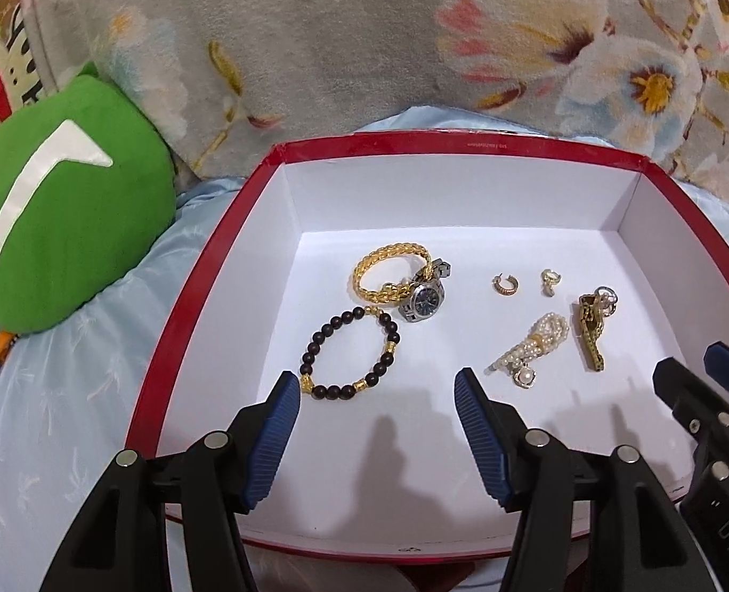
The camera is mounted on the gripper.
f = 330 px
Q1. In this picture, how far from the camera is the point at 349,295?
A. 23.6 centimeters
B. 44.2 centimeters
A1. A

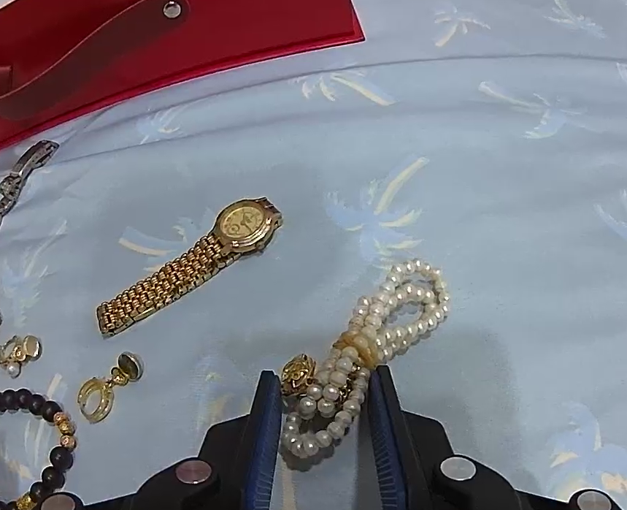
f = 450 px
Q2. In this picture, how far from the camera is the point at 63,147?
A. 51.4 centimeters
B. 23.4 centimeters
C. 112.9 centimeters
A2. B

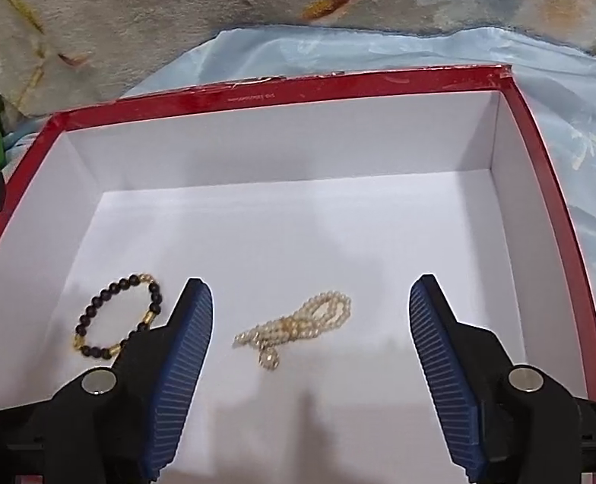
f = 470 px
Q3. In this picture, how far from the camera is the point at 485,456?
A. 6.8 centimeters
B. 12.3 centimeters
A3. A

